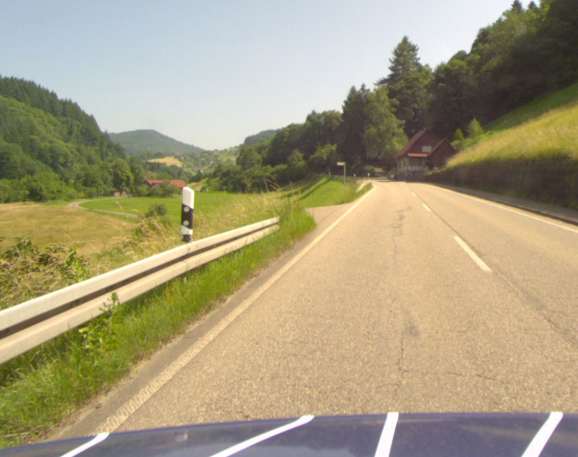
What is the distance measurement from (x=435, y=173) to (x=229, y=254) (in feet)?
195

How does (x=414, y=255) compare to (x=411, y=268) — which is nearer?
(x=411, y=268)

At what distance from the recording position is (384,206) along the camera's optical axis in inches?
846

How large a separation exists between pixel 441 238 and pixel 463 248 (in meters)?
1.52

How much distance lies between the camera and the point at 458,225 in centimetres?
1404

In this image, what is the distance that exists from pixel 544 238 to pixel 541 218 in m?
4.92

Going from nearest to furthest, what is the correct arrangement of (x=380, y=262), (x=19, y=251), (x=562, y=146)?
(x=19, y=251) → (x=380, y=262) → (x=562, y=146)

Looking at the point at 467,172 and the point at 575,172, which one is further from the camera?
the point at 467,172

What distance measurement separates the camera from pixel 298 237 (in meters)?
11.0

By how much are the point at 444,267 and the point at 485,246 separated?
98.0 inches

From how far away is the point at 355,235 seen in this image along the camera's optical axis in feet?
41.1

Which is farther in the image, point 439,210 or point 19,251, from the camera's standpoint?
point 439,210

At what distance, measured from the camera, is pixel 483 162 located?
35074mm

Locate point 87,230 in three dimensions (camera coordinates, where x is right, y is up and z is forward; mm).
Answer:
(-30298, 133, 86168)

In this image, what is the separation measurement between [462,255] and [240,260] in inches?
168

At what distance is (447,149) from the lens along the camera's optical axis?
67.0 m

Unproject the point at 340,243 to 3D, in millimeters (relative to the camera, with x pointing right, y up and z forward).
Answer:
(1318, -341, 11374)

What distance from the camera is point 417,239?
37.1 ft

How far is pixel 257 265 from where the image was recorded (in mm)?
8217

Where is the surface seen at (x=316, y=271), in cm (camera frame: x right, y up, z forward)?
(56, -72, 834)

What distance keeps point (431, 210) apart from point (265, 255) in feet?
40.9

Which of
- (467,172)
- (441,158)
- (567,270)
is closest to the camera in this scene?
(567,270)

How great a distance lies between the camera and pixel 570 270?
7.28 m
